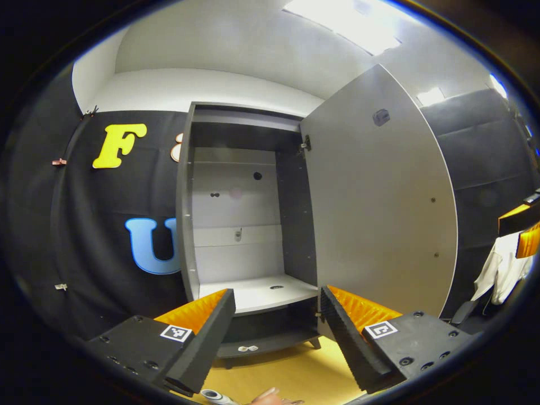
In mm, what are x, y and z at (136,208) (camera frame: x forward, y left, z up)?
(688, 633, -30)

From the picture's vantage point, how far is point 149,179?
749 millimetres

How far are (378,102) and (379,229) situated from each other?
0.992ft

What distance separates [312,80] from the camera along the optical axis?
1.60m

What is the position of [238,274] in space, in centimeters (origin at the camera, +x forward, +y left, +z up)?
(67.7, 12.9, -33.6)

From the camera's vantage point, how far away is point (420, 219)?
0.739 ft

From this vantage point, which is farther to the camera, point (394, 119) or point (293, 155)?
point (293, 155)

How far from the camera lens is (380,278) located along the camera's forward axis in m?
0.29

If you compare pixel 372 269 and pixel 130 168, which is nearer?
pixel 372 269

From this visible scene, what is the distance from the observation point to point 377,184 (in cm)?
31.1

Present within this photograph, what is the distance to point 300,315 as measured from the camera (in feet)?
1.84

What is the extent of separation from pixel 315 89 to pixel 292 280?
87.47 inches

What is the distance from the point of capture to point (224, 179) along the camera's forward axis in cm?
72.0

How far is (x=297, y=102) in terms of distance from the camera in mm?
1577

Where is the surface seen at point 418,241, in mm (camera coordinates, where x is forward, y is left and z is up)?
(226, -254, -76)

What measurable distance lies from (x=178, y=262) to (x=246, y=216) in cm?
42.0

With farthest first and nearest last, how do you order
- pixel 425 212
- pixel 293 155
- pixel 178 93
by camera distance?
pixel 178 93 > pixel 293 155 > pixel 425 212

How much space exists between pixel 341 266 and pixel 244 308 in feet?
0.90

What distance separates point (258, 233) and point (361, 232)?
46.1 cm

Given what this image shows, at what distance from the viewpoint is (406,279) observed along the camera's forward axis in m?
0.23

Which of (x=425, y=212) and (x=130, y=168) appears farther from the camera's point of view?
(x=130, y=168)

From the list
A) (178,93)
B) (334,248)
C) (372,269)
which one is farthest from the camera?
(178,93)

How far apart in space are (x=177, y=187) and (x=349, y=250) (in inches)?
17.08
